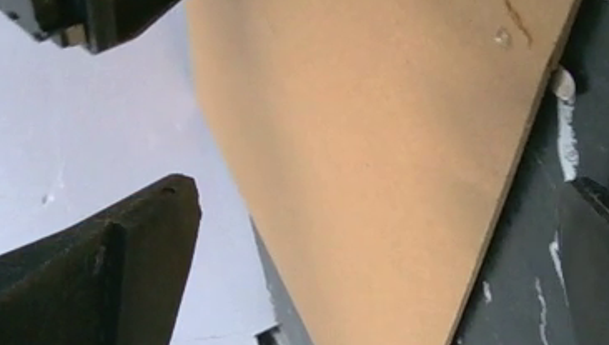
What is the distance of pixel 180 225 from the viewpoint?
0.146 metres

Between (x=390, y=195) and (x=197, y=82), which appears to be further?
(x=197, y=82)

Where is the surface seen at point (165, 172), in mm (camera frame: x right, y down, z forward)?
(-100, -1, 555)

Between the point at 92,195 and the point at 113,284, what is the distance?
0.444m

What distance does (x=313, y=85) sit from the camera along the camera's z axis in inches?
11.26

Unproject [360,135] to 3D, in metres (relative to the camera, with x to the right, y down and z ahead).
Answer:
(0.020, -0.013, 0.256)

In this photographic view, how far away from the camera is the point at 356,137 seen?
0.259 m

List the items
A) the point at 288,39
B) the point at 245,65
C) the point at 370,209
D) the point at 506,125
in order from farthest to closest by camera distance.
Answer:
the point at 245,65 → the point at 288,39 → the point at 370,209 → the point at 506,125

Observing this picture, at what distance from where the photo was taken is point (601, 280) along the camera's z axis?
4.45 inches

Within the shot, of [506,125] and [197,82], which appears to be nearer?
[506,125]

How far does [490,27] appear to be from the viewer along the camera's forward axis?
156mm

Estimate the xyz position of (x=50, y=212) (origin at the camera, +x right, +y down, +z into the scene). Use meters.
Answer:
(-0.174, 0.026, 0.535)

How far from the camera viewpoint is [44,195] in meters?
0.530

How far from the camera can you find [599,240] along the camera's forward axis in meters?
0.114

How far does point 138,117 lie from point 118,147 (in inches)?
1.00

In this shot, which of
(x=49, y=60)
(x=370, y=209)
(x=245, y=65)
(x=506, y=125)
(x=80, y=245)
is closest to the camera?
(x=80, y=245)

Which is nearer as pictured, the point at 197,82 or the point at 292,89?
the point at 292,89

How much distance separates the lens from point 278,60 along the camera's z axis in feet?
1.059

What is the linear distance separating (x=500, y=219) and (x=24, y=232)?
423mm

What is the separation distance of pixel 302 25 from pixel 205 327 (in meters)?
0.384

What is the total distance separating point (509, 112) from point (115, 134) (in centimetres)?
41.1

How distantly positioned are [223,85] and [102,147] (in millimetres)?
127

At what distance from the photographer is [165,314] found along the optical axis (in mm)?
138
